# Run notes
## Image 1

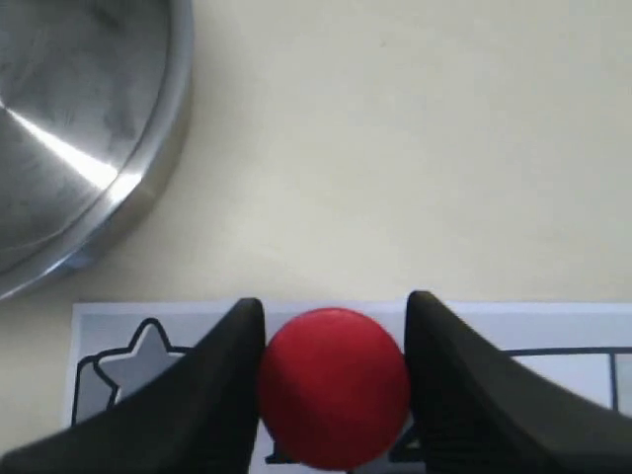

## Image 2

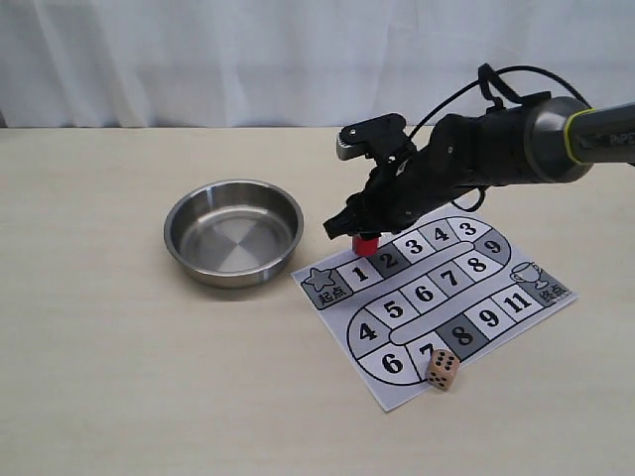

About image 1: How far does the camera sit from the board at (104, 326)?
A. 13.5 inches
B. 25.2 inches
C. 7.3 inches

C.

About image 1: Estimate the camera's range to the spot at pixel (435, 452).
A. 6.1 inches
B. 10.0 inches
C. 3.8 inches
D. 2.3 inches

C.

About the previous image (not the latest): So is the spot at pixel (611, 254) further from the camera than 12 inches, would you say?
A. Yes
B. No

B.

